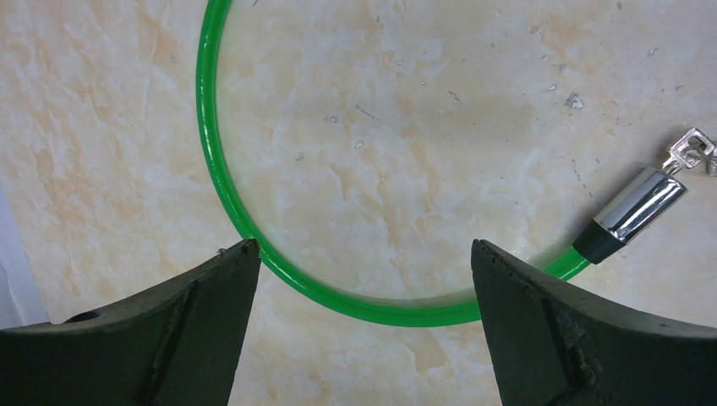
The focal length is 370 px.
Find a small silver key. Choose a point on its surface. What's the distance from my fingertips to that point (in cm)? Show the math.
Where the fingertips would meet: at (364, 250), depth ≈ 14.9 cm
Small silver key: at (693, 147), depth ≈ 18.7 cm
Forward = object depth − fingertip depth = 18.7 − 14.9 = 3.8 cm
Right of the fingertips ≈ 17.1 cm
Down from the fingertips ≈ -4.8 cm
Straight-line distance = √(forward² + right² + down²) = √(3.8² + 17.1² + (-4.8)²) = 18.2 cm
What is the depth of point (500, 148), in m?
0.22
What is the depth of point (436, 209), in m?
0.24
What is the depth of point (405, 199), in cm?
24.8
